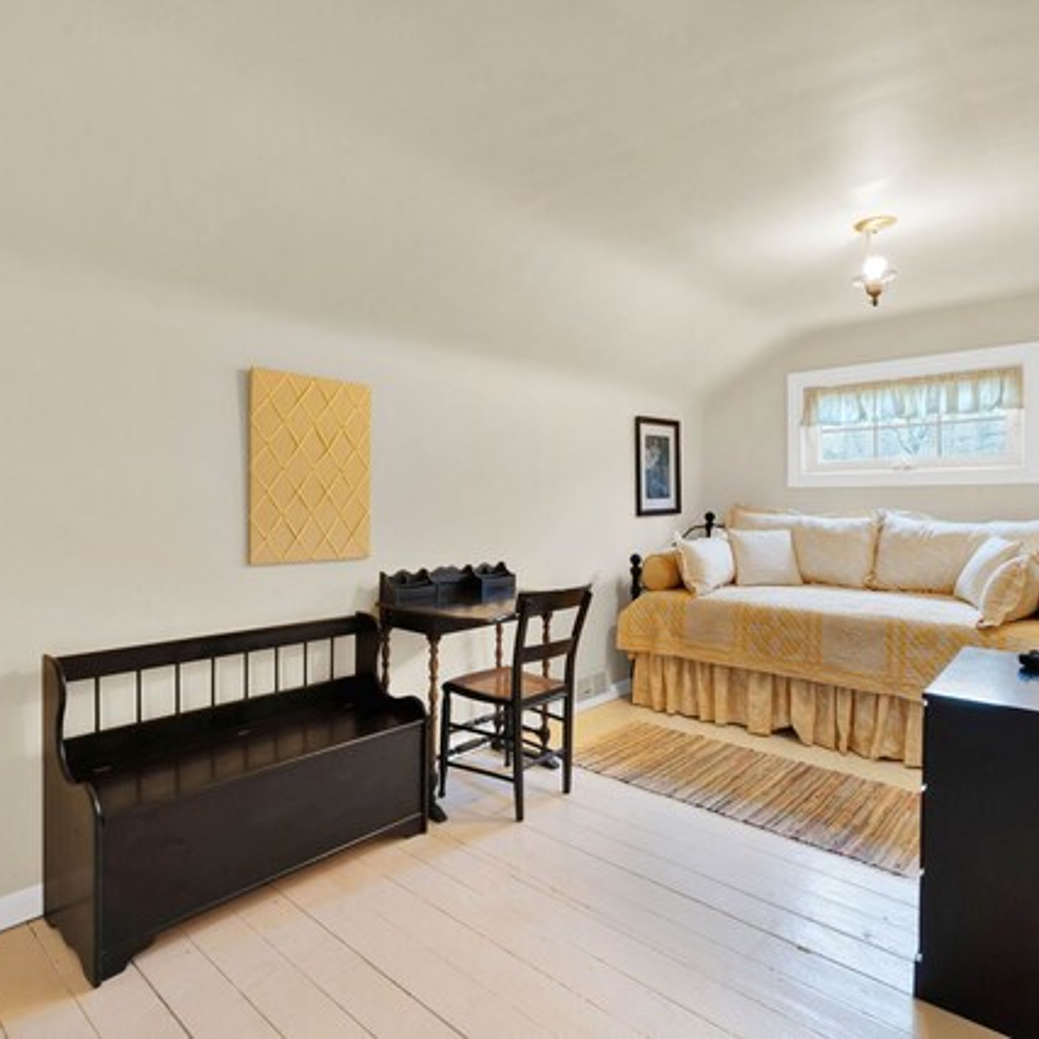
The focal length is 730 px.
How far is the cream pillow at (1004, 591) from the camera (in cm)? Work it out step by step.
Edge pixels: (1019, 555), (991, 628)
Real size ≈ 34.9 cm
Apparent size = sqrt((1019 - 991)^2 + (628 - 555)^2) = 78 px
Depth = focal length * real size / apparent size = 730 * 34.9 / 78 = 326.6 cm
